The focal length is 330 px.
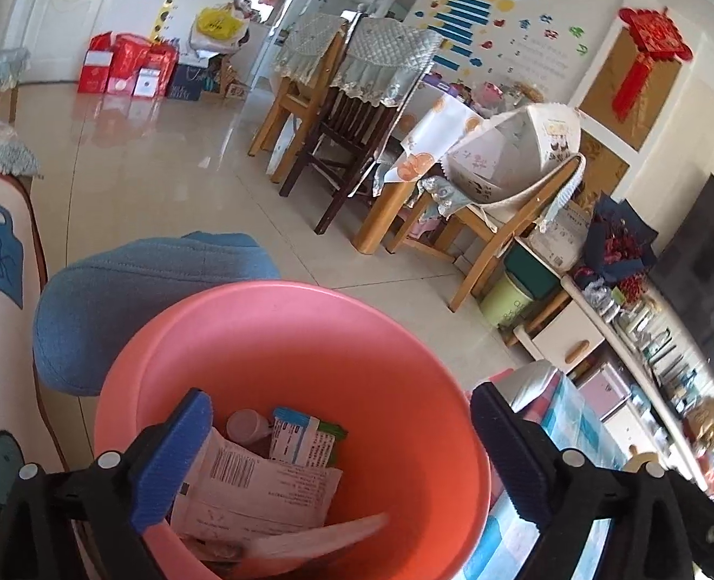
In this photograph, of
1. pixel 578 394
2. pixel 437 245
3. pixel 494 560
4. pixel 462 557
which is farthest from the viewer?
pixel 437 245

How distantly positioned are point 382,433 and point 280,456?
98 millimetres

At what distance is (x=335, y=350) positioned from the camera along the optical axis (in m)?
0.254

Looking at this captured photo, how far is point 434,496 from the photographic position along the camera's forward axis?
19.6 cm

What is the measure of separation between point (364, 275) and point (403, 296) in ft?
0.603

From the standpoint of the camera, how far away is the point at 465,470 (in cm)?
18.9

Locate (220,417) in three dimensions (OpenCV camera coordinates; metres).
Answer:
(-0.124, 0.117, 0.271)

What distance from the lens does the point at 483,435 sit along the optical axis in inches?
3.98

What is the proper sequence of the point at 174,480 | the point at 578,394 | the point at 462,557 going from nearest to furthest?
the point at 174,480, the point at 462,557, the point at 578,394

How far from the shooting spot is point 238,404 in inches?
10.95

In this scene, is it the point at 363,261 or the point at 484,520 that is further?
the point at 363,261

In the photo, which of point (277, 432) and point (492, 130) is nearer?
point (277, 432)

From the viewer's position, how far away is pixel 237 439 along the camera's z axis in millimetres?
276

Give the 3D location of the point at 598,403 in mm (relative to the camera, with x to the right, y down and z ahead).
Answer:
(1100, 500, 1144)

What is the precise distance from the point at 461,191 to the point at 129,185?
1.407 meters

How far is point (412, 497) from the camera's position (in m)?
0.211

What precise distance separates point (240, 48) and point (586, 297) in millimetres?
3215

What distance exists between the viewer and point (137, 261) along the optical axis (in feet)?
0.690

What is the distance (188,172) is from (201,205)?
297mm

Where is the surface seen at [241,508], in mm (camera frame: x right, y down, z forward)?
(-85, 165, 199)

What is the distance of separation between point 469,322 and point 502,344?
0.708 feet

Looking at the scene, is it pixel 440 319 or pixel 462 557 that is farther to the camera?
pixel 440 319

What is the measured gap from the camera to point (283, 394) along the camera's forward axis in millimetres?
283
